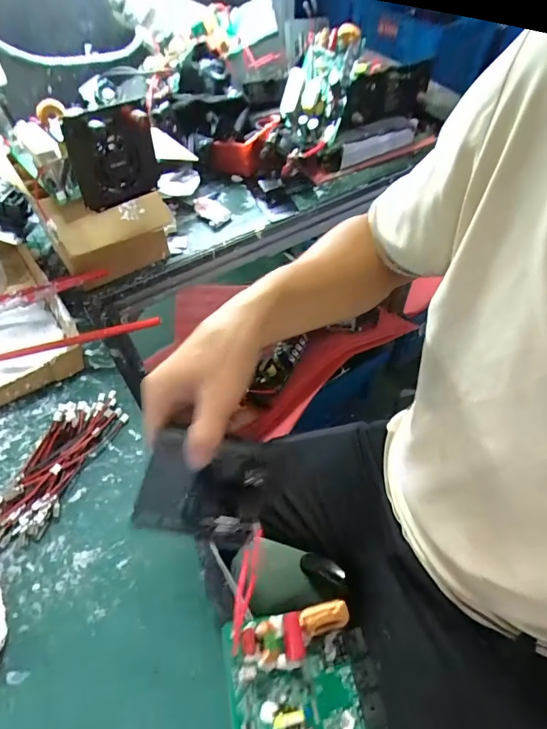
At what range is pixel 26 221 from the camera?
67.2cm

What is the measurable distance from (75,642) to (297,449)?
1.194 feet

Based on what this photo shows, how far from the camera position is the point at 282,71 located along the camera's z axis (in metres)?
0.720

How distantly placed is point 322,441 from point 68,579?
1.213 ft

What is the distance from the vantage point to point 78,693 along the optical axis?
32.4 centimetres

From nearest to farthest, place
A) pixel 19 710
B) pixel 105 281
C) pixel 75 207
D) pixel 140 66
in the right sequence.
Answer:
pixel 19 710
pixel 75 207
pixel 105 281
pixel 140 66

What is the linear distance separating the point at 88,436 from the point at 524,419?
406 millimetres

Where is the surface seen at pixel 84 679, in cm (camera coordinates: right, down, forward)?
(-14.9, 24.8, 33.0)

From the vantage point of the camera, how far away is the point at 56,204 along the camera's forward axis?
1.610 ft

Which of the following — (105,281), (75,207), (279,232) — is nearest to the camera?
(75,207)

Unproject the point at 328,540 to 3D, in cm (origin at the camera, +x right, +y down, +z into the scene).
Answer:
(7.6, 24.1, 57.3)

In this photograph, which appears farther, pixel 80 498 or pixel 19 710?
pixel 80 498

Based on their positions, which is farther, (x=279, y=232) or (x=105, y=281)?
(x=279, y=232)

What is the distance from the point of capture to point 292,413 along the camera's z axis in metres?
0.965

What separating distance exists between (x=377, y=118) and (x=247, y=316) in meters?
0.602

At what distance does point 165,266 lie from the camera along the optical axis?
628 mm

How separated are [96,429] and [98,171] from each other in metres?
0.271

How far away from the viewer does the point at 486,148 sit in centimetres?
26.4

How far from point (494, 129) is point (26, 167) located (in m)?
0.559

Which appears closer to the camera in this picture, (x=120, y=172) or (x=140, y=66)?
(x=120, y=172)

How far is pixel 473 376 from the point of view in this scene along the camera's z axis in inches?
13.01

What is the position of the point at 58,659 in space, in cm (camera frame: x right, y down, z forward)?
(-17.3, 23.7, 33.6)

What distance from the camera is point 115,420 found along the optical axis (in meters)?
0.466
